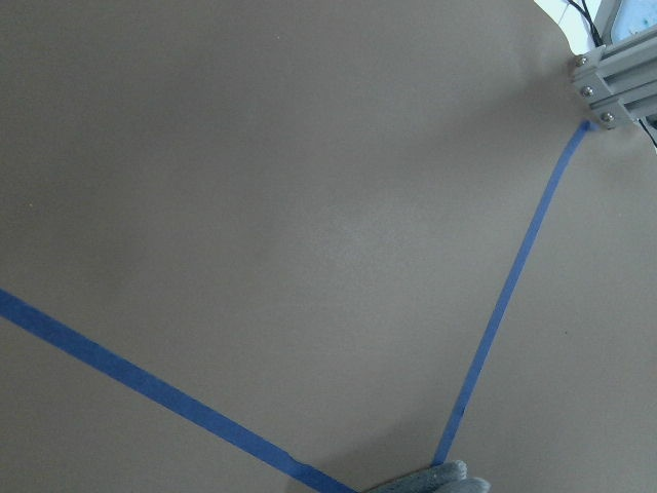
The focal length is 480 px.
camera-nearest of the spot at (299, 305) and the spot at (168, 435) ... the spot at (168, 435)
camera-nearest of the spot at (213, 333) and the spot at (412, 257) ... the spot at (213, 333)
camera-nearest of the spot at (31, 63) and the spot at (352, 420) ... the spot at (31, 63)
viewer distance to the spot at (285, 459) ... 10.6 inches
